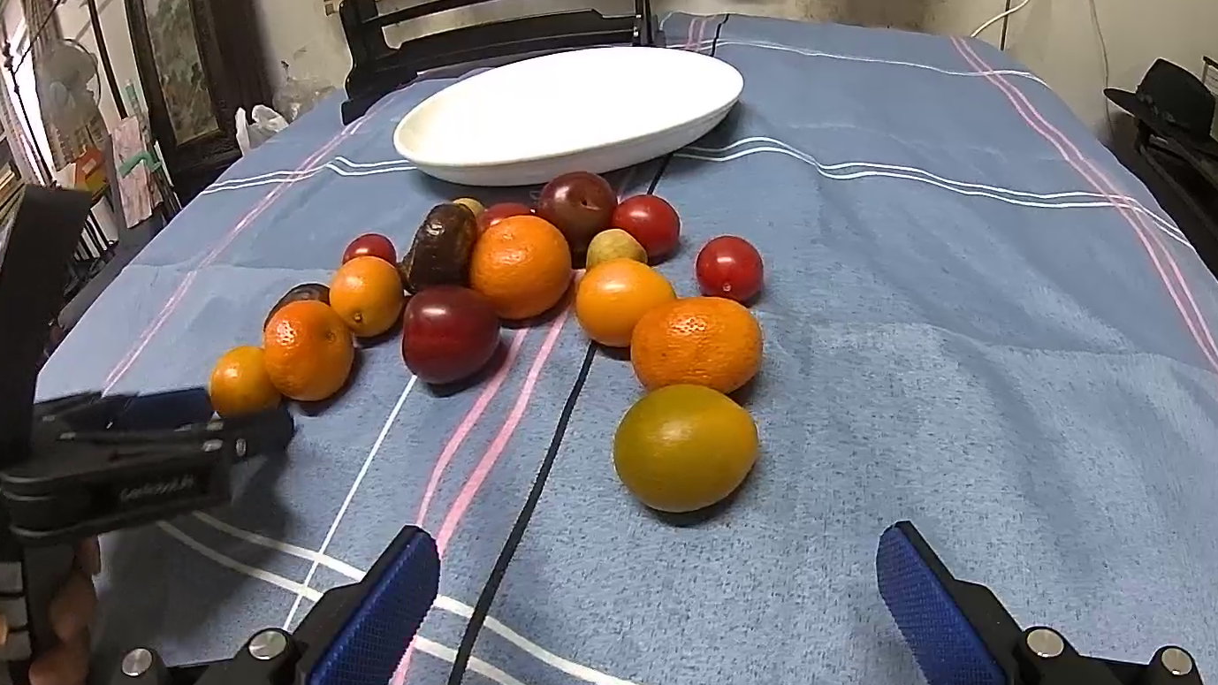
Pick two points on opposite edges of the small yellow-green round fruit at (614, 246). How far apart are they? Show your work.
True size ≈ 2.3 cm
Endpoints: (587, 249), (641, 245)
Size in pixels = √((641 - 587)² + (249 - 245)²) = 54 px
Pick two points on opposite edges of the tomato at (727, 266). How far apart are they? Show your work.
True size ≈ 2.8 cm
Endpoints: (697, 260), (763, 274)
Size in pixels = √((763 - 697)² + (274 - 260)²) = 67 px
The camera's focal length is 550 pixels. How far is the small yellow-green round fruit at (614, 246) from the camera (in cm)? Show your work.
Distance = focal length × true size / size in pixels = 550 × 2.3 / 54 = 23.4 cm
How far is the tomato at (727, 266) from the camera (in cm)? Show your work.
Distance = focal length × true size / size in pixels = 550 × 2.8 / 67 = 23.0 cm
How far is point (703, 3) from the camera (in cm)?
99.3
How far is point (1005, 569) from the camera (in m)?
0.137
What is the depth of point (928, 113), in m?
0.379
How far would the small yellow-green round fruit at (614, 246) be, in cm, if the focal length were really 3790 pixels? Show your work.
Distance = focal length × true size / size in pixels = 3790 × 2.3 / 54 = 161.4 cm
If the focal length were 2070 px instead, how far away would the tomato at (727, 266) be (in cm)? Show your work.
Distance = focal length × true size / size in pixels = 2070 × 2.8 / 67 = 86.5 cm
